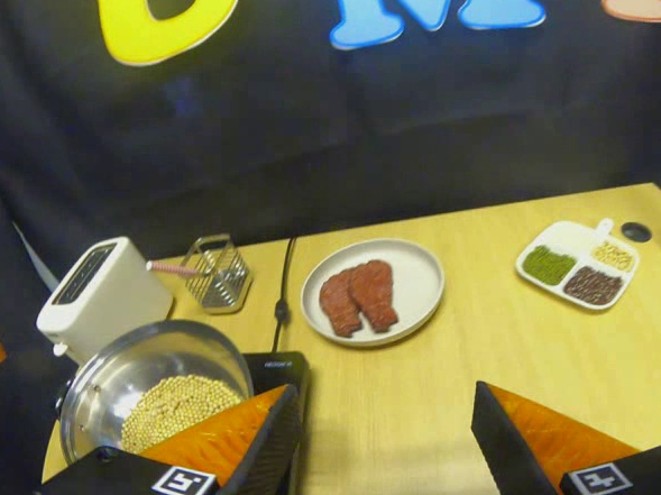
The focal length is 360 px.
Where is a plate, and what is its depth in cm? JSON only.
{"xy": [419, 263], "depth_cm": 54.9}
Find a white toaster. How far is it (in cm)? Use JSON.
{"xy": [102, 296], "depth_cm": 40.4}
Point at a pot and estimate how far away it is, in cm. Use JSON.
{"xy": [112, 381], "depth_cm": 30.3}
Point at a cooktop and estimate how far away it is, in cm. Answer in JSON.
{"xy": [279, 366], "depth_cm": 37.4}
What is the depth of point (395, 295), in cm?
51.3
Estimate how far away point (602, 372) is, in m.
0.336
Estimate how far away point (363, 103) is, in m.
0.540
